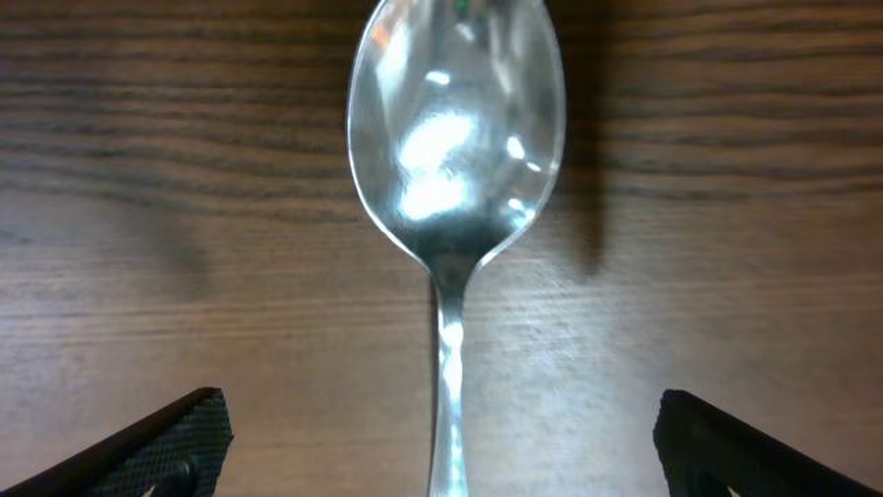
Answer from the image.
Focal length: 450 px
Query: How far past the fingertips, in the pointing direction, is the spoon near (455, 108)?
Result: About 0.7 in.
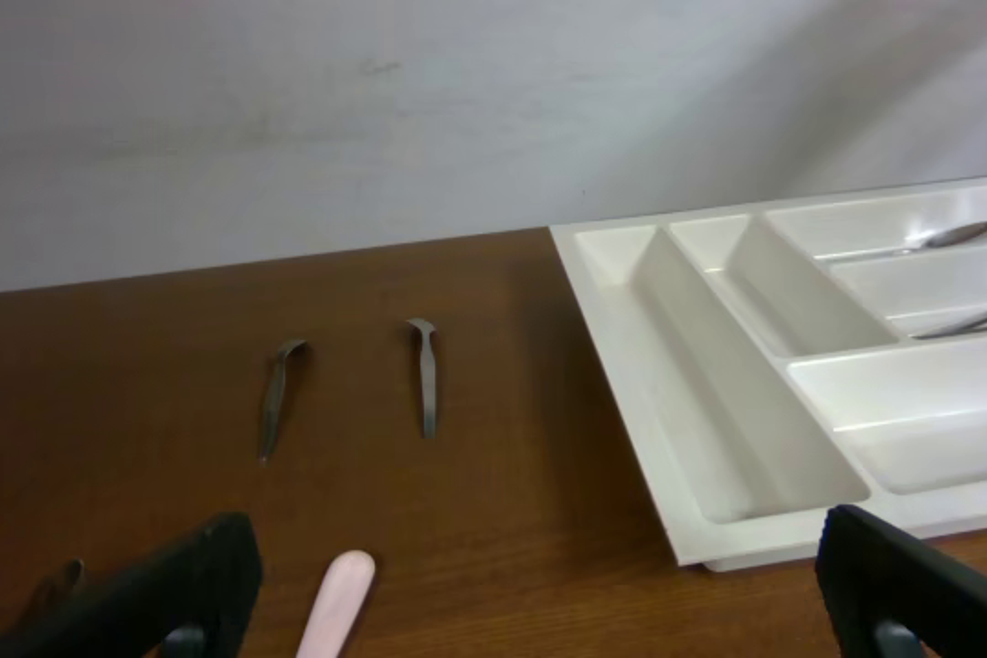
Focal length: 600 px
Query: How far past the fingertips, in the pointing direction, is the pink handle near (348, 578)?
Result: About 4.9 in.
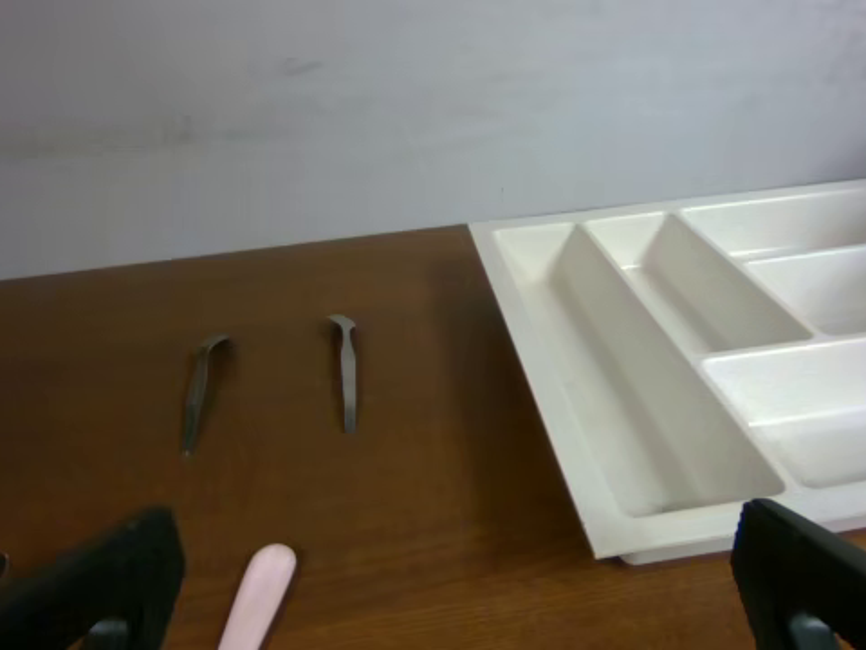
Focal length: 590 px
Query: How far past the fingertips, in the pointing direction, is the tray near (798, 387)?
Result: About 8.6 in.
